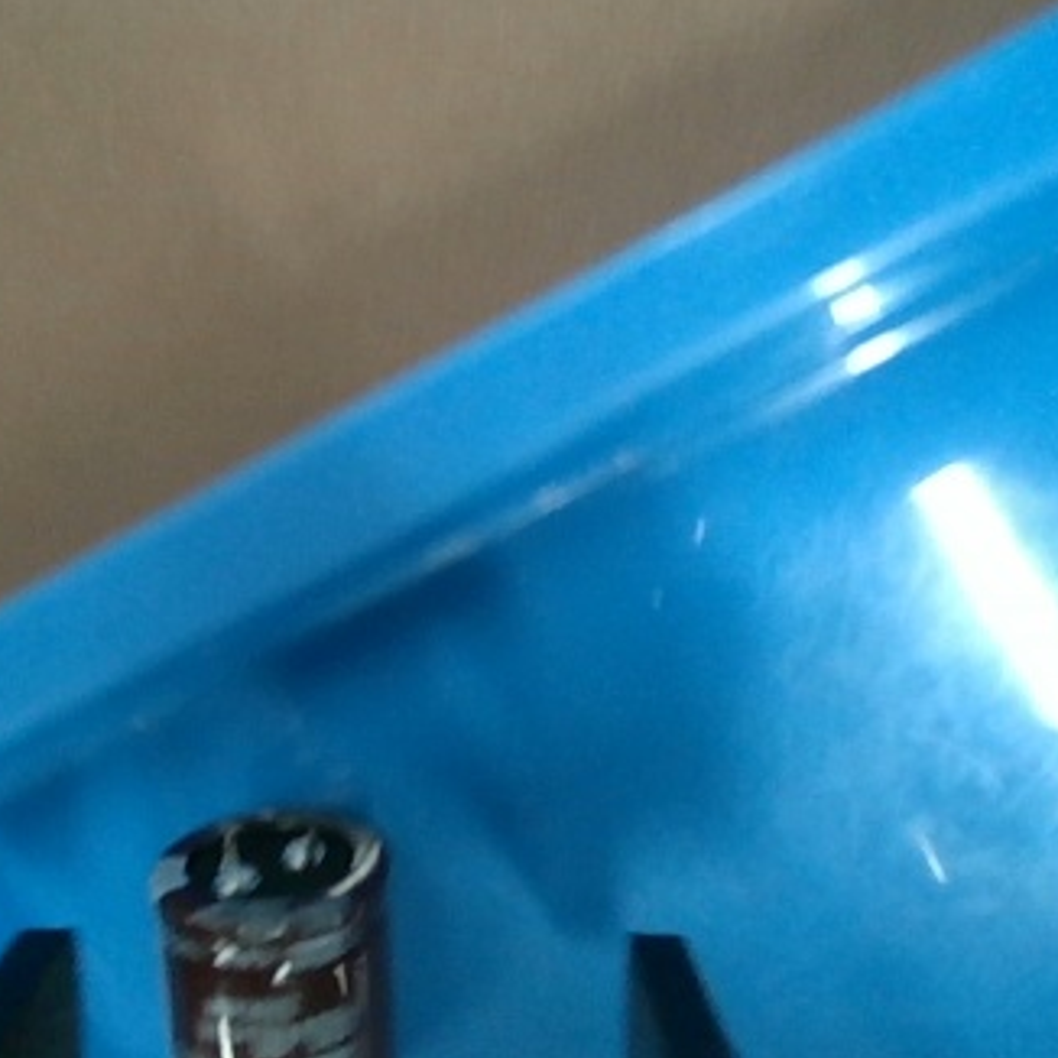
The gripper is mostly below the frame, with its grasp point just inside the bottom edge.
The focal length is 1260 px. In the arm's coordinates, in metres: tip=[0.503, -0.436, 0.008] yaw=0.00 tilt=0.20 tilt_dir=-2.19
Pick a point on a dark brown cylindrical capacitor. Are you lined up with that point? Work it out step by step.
Dark brown cylindrical capacitor: pixel (280, 1030)
Going straight down, the gripper lands at: (350, 1028)
Offset right in the picture ≈ -0.002 m
Offset up in the picture ≈ 0.017 m
Picture right, in the arm's axes = (cos(yaw), sin(yaw)) = (cos(0.00), sin(0.00)) = (1.000, 0.000)
Picture up, in the arm's axes = (-sin(yaw), cos(yaw)) = (0.000, 1.000)
Move = offset right · picture right + offset up · picture up = -0.002 · (1.000, 0.000) + 0.017 · (0.000, 1.000) = (-0.002, 0.017) m
Target = tip + move = (0.503, -0.436) + (-0.002, 0.017) = (0.501, -0.419) m
Length of the move = √((-0.002)² + 0.017²) = 0.017 m
Lined up (within 0.02 m)? 0.017 < 0.02, so yes
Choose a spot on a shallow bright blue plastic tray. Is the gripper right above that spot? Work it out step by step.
Shallow bright blue plastic tray: pixel (744, 410)
Going straight down, the gripper lands at: (350, 1028)
Offset right in the picture ≈ 0.049 m
Offset up in the picture ≈ 0.079 m
Picture right, in the arm's axes = (cos(yaw), sin(yaw)) = (cos(0.00), sin(0.00)) = (1.000, 0.000)
Picture up, in the arm's axes = (-sin(yaw), cos(yaw)) = (0.000, 1.000)
Move = offset right · picture right + offset up · picture up = 0.049 · (1.000, 0.000) + 0.079 · (0.000, 1.000) = (0.049, 0.079) m
Target = tip + move = (0.503, -0.436) + (0.049, 0.079) = (0.552, -0.357) m
Length of the move = √(0.049² + 0.079²) = 0.093 m
Lined up (within 0.02 m)? 0.093 ≥ 0.02, so no
